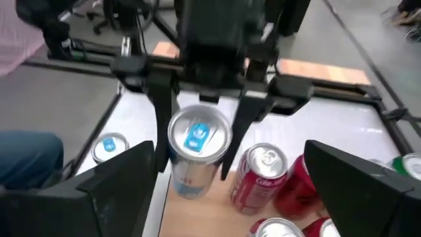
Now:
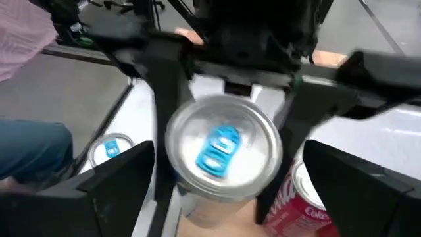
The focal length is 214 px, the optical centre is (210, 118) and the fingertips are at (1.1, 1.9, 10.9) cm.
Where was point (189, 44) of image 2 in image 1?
[175, 73]
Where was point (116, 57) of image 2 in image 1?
[125, 81]
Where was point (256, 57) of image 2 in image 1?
[216, 82]
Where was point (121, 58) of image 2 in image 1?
[128, 82]
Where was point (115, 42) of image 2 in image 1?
[127, 73]
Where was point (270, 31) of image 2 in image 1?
[224, 66]
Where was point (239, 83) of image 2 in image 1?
[208, 96]
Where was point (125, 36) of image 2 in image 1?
[135, 70]
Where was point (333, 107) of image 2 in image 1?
[261, 110]
